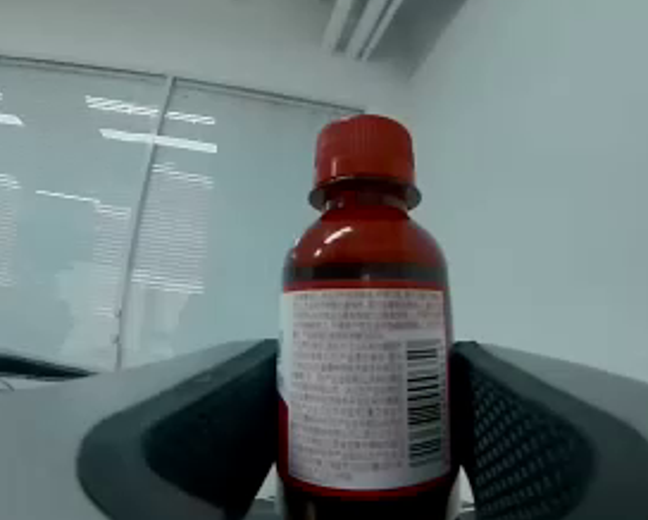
Operator: How far does the bottle near [365, 347] lie from the point of view of this shot in mm? A rough figure will do. Answer in a sentence.
Robot: From the lens, the bottle near [365, 347] is about 95 mm away.
Operator: Can you tell me which is farther away, pixel [594, 285] or pixel [491, 313]? Answer in a sentence.
Robot: Out of pixel [594, 285] and pixel [491, 313], the one further from the camera is pixel [491, 313].
Operator: How far back is pixel [177, 251] relative to pixel [491, 82], as seen by the camera in mm? A rough figure will do. Answer in a sentence.
Robot: The depth offset of pixel [177, 251] relative to pixel [491, 82] is 452 mm.
